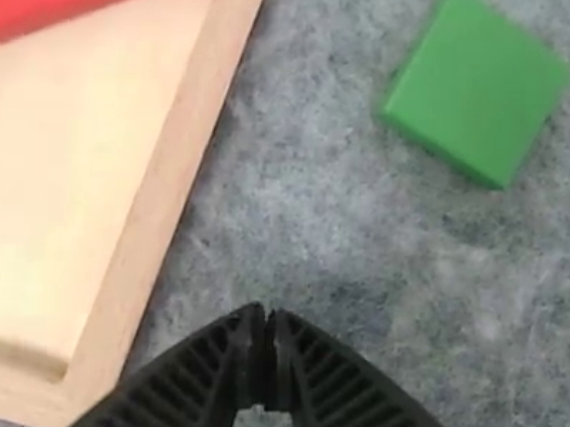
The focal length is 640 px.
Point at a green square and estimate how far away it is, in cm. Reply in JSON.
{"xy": [476, 86], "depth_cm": 15.2}
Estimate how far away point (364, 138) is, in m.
0.15
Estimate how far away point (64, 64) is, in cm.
13.8
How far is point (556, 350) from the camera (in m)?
0.16
